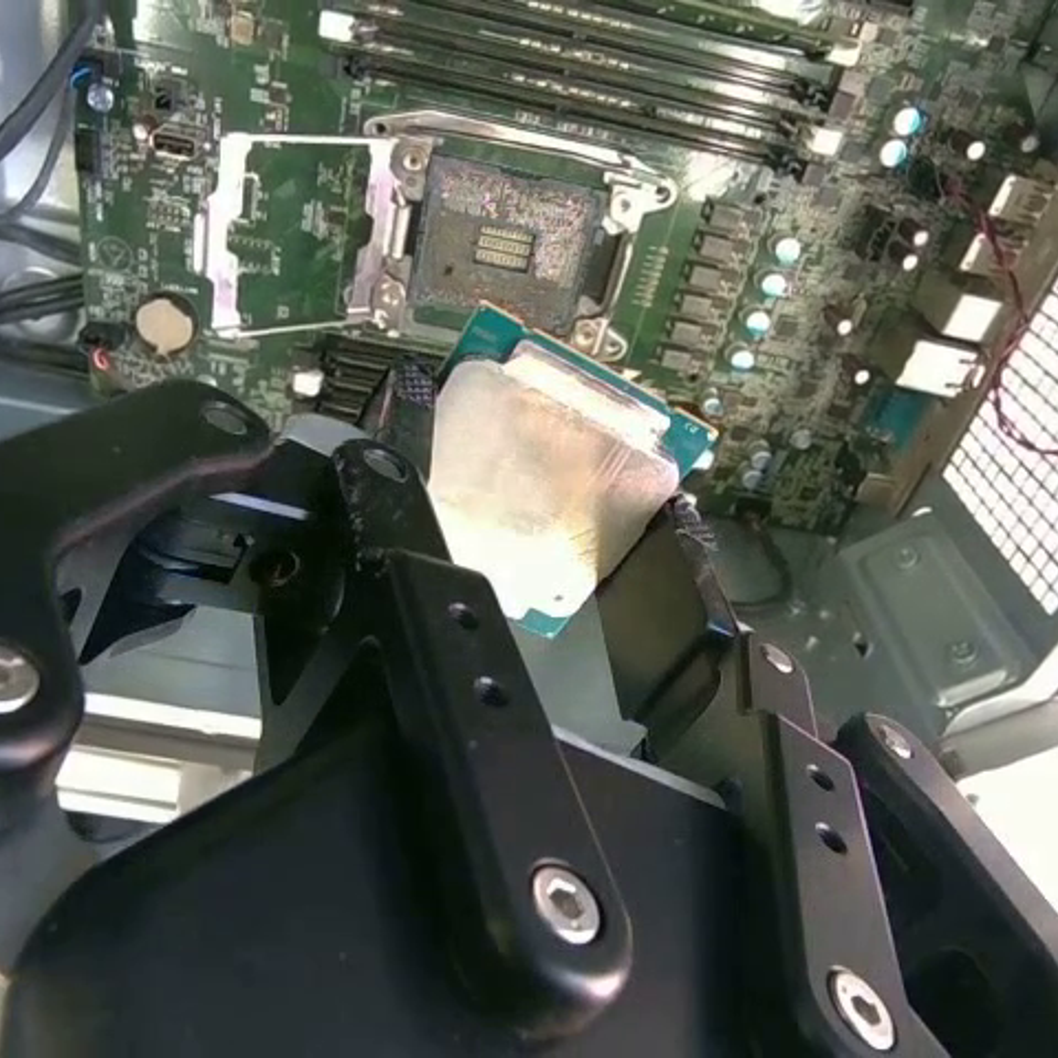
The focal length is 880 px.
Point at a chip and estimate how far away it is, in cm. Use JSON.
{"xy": [508, 241], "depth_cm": 29.4}
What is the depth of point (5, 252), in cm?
31.9
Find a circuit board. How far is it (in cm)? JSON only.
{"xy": [693, 188], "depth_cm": 28.5}
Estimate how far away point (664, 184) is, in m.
0.283
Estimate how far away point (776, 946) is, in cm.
7.0
